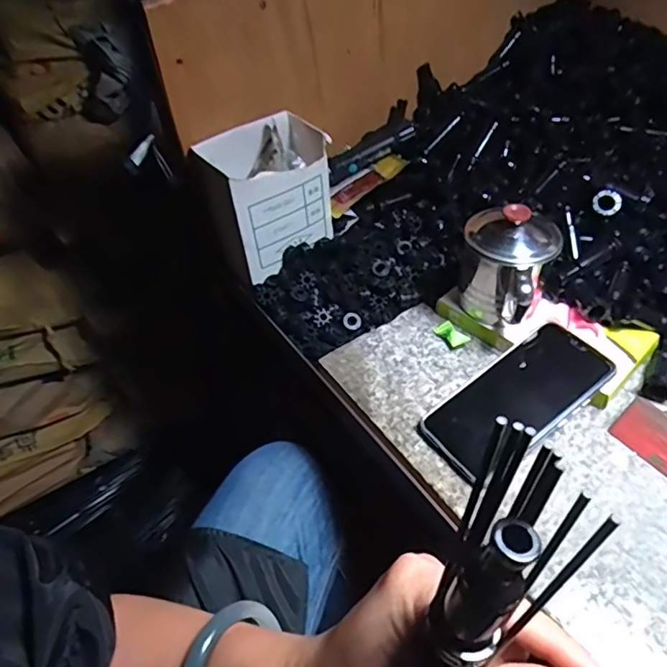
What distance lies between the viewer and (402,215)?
664mm

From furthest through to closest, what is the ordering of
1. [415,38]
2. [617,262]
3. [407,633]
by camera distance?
[415,38]
[617,262]
[407,633]

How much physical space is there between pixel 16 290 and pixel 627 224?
0.962 metres

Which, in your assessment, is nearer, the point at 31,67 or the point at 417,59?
the point at 417,59

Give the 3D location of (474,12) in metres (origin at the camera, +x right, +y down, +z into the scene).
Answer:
(0.181, -0.413, 0.691)

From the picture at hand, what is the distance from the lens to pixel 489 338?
0.512 m

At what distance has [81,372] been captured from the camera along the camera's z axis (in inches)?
47.94

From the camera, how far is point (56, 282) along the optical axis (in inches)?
37.62

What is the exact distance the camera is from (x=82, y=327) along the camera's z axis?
1.057m

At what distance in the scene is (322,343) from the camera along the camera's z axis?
0.545 m

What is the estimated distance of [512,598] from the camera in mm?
154

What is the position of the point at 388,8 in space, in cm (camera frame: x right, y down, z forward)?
(6.2, -36.8, 60.7)

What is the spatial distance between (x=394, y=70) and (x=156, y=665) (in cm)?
64.9

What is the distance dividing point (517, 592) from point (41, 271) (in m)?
0.984

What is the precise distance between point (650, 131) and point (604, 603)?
54.8 cm

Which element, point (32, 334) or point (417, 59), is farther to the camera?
point (32, 334)

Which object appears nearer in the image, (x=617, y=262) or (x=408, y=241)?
(x=617, y=262)

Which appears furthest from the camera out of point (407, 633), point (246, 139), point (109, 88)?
point (109, 88)

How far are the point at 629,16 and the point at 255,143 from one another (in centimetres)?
53.1

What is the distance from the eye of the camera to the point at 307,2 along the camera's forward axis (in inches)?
21.09

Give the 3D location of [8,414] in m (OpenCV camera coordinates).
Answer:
(-0.704, 0.175, 1.165)

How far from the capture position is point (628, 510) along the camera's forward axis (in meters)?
0.393

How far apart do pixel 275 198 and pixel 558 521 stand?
39.4cm
